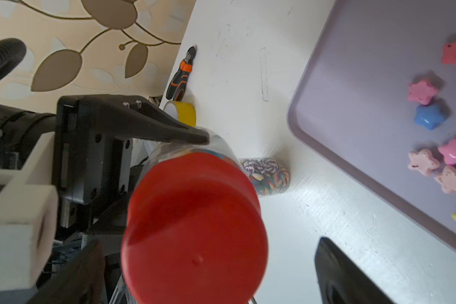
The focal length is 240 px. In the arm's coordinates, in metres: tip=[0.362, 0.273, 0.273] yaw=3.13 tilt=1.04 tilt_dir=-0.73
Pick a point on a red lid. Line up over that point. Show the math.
Red lid: pixel (193, 242)
Going straight down, the gripper lands at: (214, 251)
Error right in the picture ≈ -0.005 m
Error up in the picture ≈ 0.003 m
Picture right, in the arm's axes = (cos(yaw), sin(yaw)) = (cos(3.13), sin(3.13)) = (-1.000, 0.012)
Picture up, in the arm's axes = (-sin(yaw), cos(yaw)) = (-0.012, -1.000)
Move = error right * picture right + error up * picture up = -0.005 * (-1.000, 0.012) + 0.003 * (-0.012, -1.000) = (0.005, -0.003) m
Target = tip + move = (0.362, 0.273) + (0.005, -0.003) = (0.367, 0.270) m
Distance to move = sqrt(0.005^2 + (-0.003)^2) = 0.006 m
Lined up to begin with (within 0.02 m)? 0.006 < 0.02, so yes
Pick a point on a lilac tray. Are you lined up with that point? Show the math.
Lilac tray: pixel (356, 55)
Going straight down, the gripper lands at: (214, 251)
Error right in the picture ≈ -0.028 m, after correcting for the viewing angle (in raw pixels, the point is right of the landing spot)
Error up in the picture ≈ 0.147 m
Picture right, in the arm's axes = (cos(yaw), sin(yaw)) = (cos(3.13), sin(3.13)) = (-1.000, 0.012)
Picture up, in the arm's axes = (-sin(yaw), cos(yaw)) = (-0.012, -1.000)
Move = error right * picture right + error up * picture up = -0.028 * (-1.000, 0.012) + 0.147 * (-0.012, -1.000) = (0.026, -0.147) m
Target = tip + move = (0.362, 0.273) + (0.026, -0.147) = (0.388, 0.126) m
Distance to move = sqrt(0.026^2 + (-0.147)^2) = 0.149 m
Lined up (within 0.02 m)? 0.149 >= 0.02, so no
